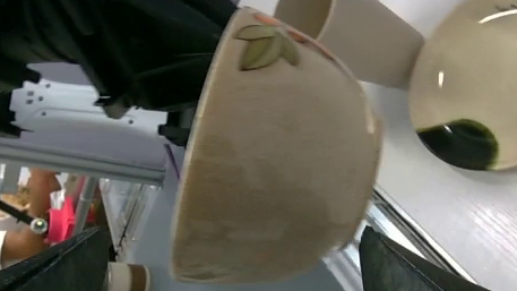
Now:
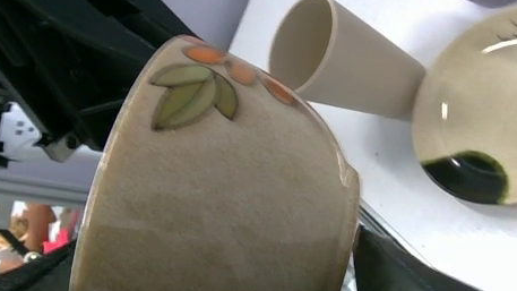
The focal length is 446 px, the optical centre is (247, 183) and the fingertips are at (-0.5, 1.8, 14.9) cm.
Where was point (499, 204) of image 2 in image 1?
[488, 170]
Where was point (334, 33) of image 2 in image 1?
[334, 1]
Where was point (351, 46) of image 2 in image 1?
[351, 15]
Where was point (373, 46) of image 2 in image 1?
[372, 16]
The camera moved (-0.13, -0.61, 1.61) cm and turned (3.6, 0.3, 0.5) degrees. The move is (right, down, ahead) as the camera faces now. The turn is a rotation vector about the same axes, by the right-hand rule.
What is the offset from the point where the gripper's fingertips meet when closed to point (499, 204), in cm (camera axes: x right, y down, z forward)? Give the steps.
In image 1: (488, 170)
Lens distortion: small
Corrected for the turn = (488, 170) rotated by (-3.6, -0.3, -0.5) degrees = (485, 196)
Parallax in x = 485 - 499 = -14 px
Pixels from centre = 485 - 247 = 238 px
Depth = (focal length * move right - pixels from centre * move ahead) / parallax = (446 * (-0.13) - 238 * 1.61) / (-14) = (-57.98 - 383.18) / (-14) = -441.16 / (-14) = 31.5 cm
Right of the camera ~ 18.0 cm
Down from the camera ~ 1.5 cm
From the fingertips = (right, down, depth) - fingertips = (18.0, 1.5, 31.5) - (-0.5, 1.8, 14.9) = (18.5, -0.3, 16.6) cm
Would closing now pinch that exact spot? no
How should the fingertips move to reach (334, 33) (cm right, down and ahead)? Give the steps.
In image 1: (334, 1)
Lens distortion: small
Corrected for the turn = (334, 1) rotated by (-3.6, -0.3, -0.5) degrees = (328, 32)
Parallax in x = 328 - 334 = -6 px, too small to triangulate
Depth by eye ~ 33.2 cm
Right of the camera = (x - centre x) * depth / focal length = (334 - 247) * 33.2 / 446 = 6.5 cm
Down from the camera = (y - centre y) * depth / focal length = (33 - 183) * 33.2 / 446 = -11.2 cm
From the fingertips = (right, down, depth) - fingertips = (6.5, -11.2, 33.2) - (-0.5, 1.8, 14.9) = (7.0, -13.0, 18.3) cm
Would closing now pinch that exact spot? no
